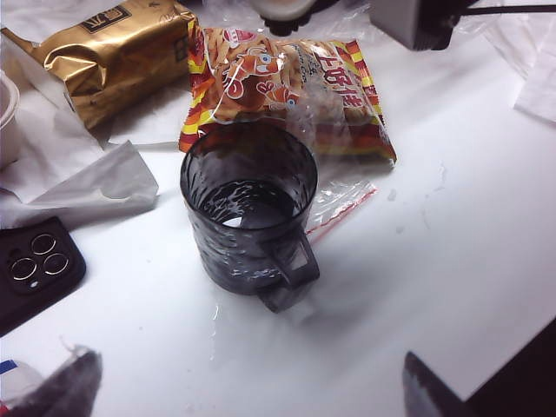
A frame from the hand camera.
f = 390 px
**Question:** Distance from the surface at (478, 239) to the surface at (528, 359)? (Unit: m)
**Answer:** 0.094 metres

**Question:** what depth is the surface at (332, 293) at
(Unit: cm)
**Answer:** 28.6 centimetres

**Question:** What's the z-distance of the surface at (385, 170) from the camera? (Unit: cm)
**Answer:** 35.1 centimetres

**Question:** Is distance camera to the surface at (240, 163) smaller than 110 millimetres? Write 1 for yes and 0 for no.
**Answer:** 0

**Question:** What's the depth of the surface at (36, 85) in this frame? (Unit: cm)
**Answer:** 35.7 centimetres

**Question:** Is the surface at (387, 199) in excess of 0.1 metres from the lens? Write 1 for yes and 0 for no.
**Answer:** 1

